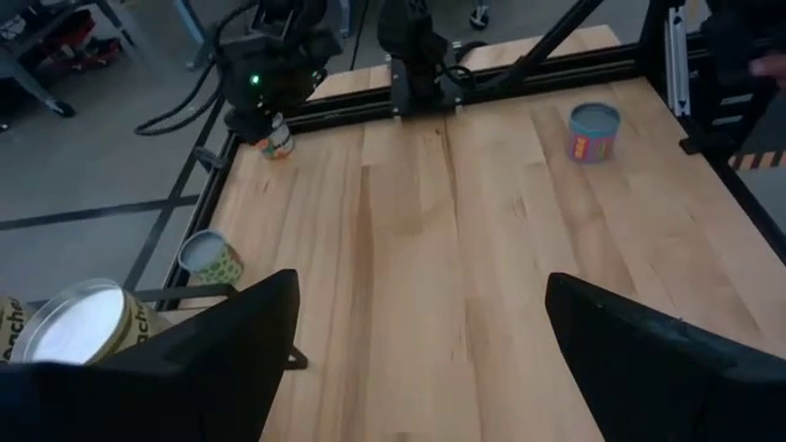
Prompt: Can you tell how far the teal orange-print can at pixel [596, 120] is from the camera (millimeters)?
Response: Around 534 millimeters.

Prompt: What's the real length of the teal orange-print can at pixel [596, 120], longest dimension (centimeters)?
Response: Around 8.1 centimeters.

